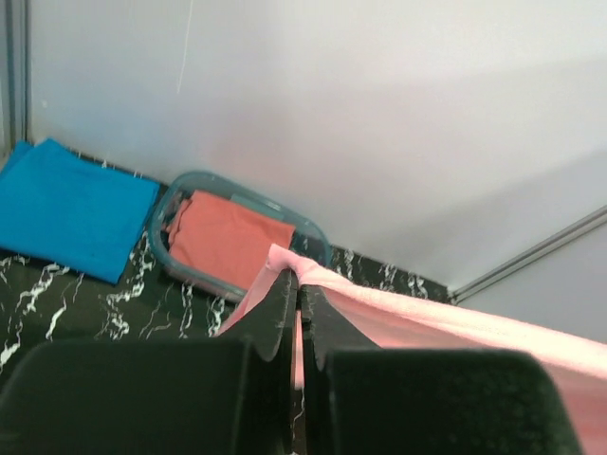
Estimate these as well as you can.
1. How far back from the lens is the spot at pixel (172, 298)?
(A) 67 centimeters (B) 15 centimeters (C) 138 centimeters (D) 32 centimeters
A
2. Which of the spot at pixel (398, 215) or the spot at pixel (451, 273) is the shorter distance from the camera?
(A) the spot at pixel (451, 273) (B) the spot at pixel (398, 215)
B
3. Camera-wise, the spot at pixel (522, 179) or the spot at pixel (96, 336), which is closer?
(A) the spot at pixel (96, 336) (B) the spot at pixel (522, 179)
A
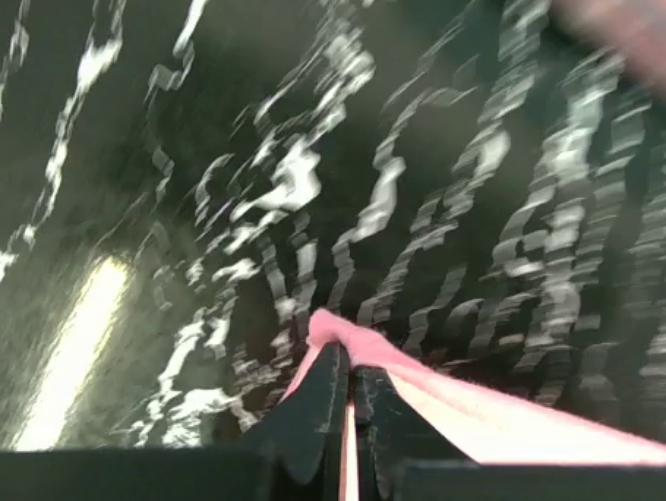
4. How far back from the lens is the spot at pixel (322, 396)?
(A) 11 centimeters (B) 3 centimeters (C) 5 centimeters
A
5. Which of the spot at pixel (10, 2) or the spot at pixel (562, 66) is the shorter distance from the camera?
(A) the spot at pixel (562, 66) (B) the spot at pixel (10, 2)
B
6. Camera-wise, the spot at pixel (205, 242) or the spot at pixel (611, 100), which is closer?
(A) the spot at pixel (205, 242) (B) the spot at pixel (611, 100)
A
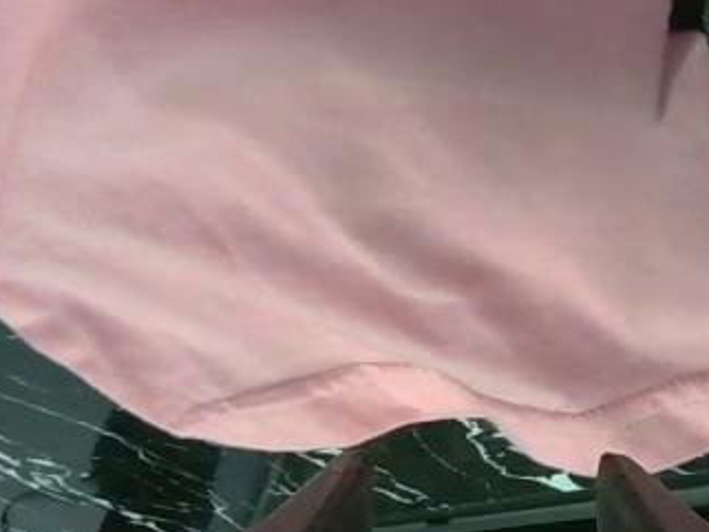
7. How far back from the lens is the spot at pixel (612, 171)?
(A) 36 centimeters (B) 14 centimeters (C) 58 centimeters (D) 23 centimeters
B
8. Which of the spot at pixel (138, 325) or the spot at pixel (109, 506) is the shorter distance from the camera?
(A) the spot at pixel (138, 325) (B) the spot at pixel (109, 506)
A
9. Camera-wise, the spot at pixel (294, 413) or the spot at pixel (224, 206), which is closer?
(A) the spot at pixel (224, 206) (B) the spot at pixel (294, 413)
A
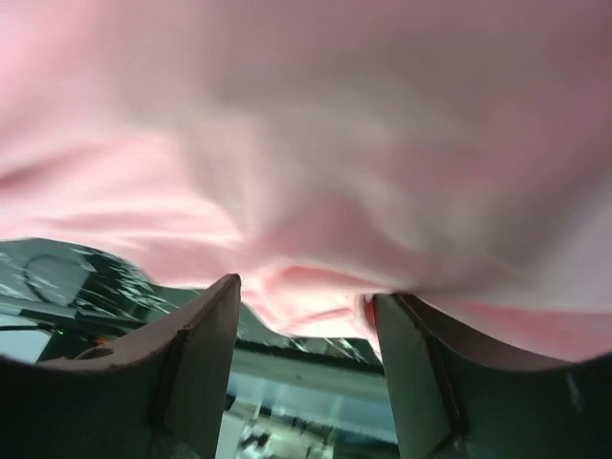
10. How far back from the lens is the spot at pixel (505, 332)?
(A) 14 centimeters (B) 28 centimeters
A
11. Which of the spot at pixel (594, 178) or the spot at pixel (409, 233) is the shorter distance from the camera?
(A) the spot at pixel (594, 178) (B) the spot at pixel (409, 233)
A
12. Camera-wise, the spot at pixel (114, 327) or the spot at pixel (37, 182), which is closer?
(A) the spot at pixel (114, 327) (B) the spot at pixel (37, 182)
B
